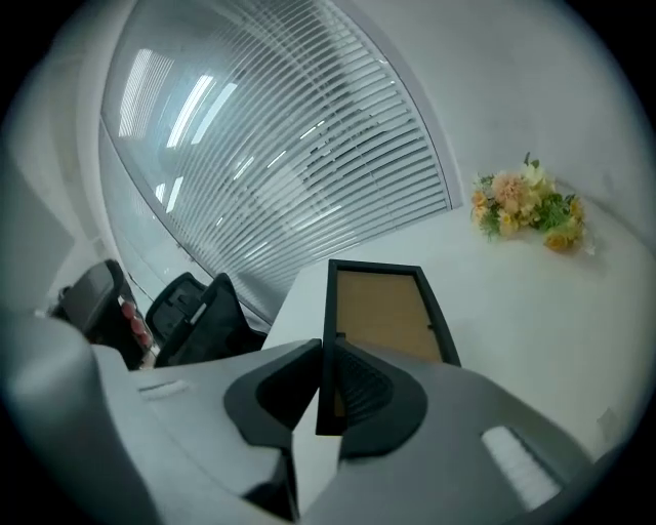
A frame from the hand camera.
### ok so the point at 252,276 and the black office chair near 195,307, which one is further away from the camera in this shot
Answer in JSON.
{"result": "point at 252,276"}

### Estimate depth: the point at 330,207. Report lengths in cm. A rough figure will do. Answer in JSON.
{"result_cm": 42}

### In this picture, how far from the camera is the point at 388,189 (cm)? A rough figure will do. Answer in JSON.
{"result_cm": 35}

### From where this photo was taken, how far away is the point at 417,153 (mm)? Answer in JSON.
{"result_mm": 282}

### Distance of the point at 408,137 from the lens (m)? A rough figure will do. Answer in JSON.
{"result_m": 0.27}

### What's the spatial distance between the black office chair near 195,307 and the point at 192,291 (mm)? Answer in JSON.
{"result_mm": 81}

